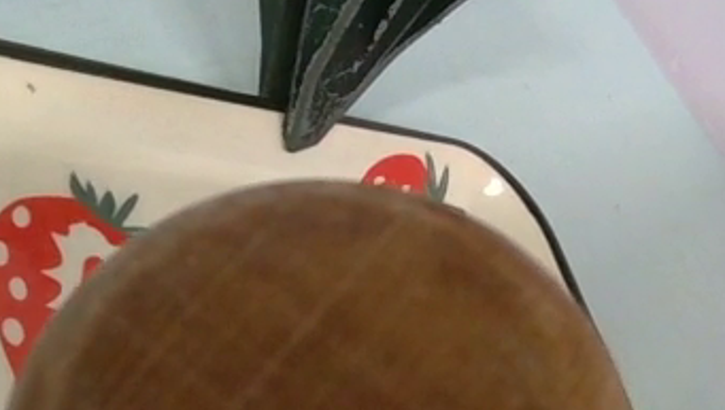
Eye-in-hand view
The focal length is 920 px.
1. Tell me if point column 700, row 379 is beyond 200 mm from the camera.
yes
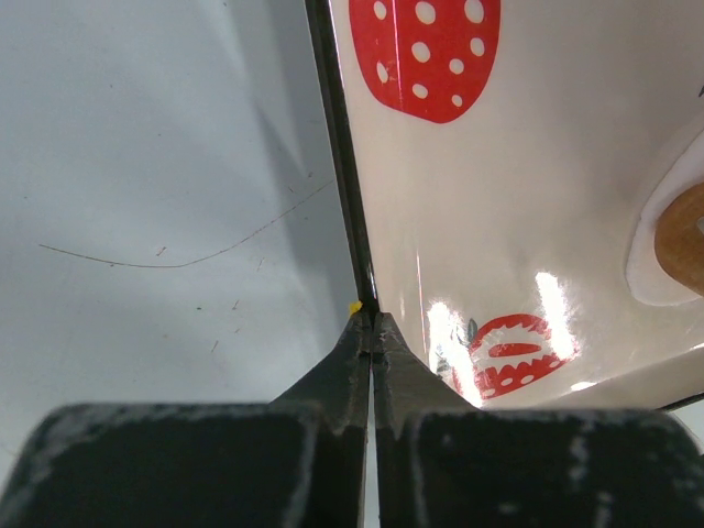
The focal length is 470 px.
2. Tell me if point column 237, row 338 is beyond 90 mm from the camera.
yes
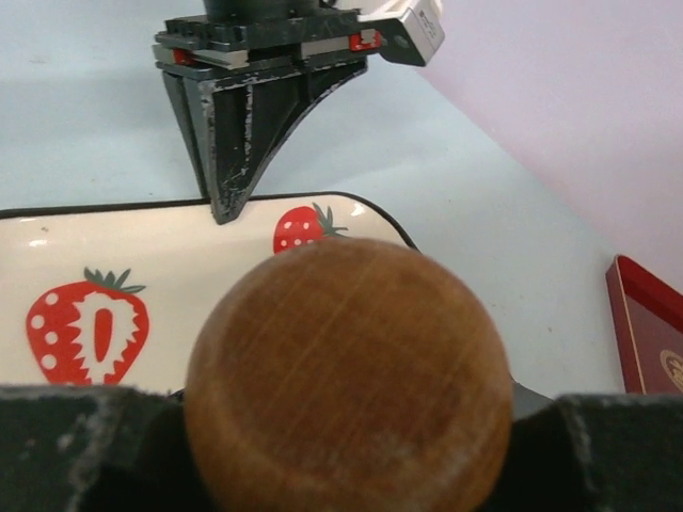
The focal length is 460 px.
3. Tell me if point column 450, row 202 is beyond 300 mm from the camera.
yes
